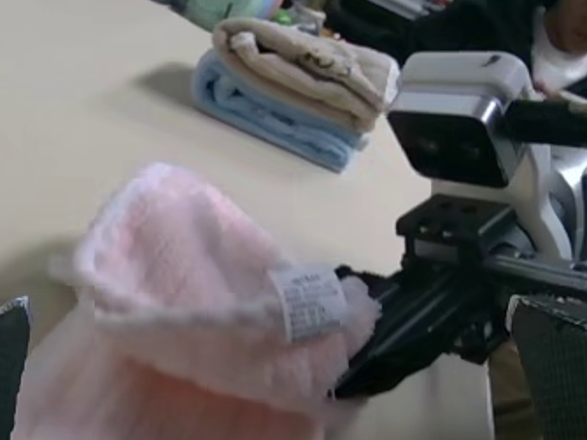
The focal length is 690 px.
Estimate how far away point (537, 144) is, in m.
0.240
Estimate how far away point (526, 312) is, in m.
0.098
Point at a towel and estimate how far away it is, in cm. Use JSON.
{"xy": [344, 83], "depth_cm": 57.5}
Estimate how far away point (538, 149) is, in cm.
25.2
